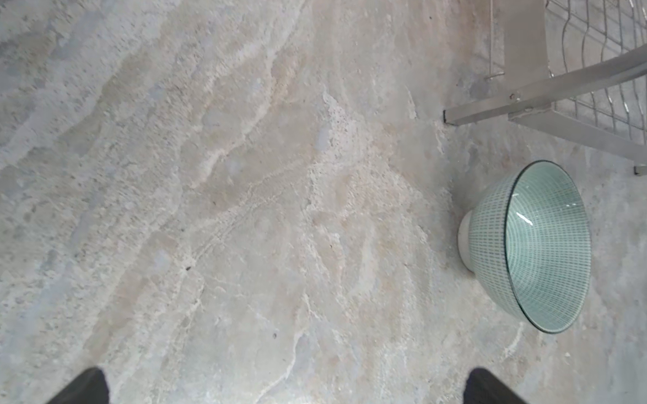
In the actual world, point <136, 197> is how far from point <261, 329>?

9.7 cm.

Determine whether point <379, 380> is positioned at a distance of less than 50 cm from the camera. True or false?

True.

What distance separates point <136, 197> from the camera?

17.7 cm.

